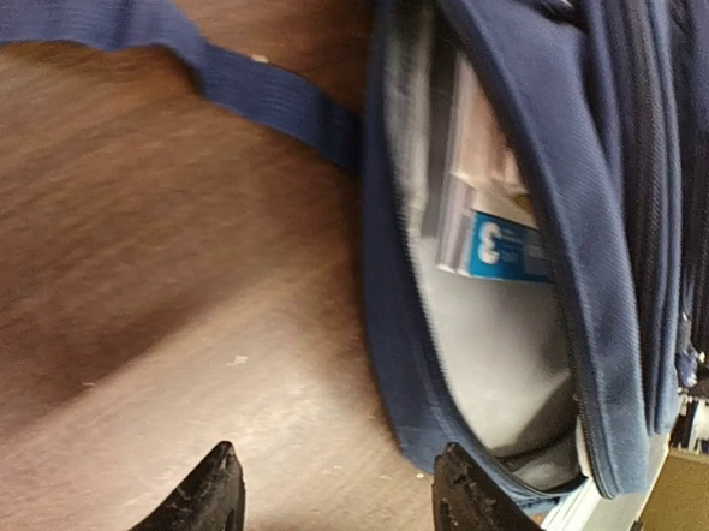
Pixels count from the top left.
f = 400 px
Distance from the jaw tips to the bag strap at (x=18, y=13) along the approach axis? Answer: 5.2 cm
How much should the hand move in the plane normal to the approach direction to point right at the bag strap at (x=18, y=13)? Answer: 10.8 cm left; 12.3 cm up
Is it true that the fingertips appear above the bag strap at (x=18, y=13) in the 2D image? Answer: no
